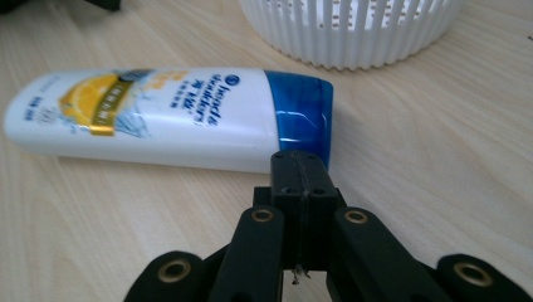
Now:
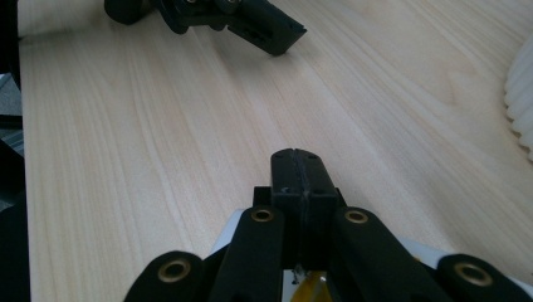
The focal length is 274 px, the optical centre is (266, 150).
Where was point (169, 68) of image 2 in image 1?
[34, 34]
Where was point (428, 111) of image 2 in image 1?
[206, 21]
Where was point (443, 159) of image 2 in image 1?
[211, 43]
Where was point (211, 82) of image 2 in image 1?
[66, 36]
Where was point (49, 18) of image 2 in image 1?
out of view
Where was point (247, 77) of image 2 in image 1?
[92, 28]
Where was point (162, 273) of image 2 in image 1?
on the gripper
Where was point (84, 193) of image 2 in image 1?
out of view
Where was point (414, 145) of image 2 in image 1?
[195, 40]
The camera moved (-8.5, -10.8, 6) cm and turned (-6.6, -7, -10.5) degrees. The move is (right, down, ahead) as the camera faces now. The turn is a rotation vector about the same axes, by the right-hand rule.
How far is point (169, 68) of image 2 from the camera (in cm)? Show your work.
Same point in image 1: (34, 34)
Lens distortion: small
With the camera's turn undone = (34, 34) rotated by (6.6, 7, 10.5) degrees = (100, -30)
Parallax in y = -30 − 68 = -98 px
Pixels from centre = -30 − 150 = -180 px
Depth = (focal length × move down − pixels from centre × move ahead) ÷ parallax = (274 × (-10.8) − (-180) × 6) ÷ (-98) = (-2959.2 − (-1080)) ÷ (-98) = -1879.2 ÷ (-98) = 19.2 cm
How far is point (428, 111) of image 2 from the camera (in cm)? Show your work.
Same point in image 1: (206, 21)
Lens distortion: small
With the camera's turn undone = (206, 21) rotated by (6.6, 7, 10.5) degrees = (266, -24)
Parallax in x = 266 − 428 = -162 px
Pixels from centre = 266 − 266 = 0 px
Depth = (focal length × move right − pixels from centre × move ahead) ÷ parallax = (274 × (-8.5) − 0 × 6) ÷ (-162) = (-2329 − 0) ÷ (-162) = -2329 ÷ (-162) = 14.4 cm
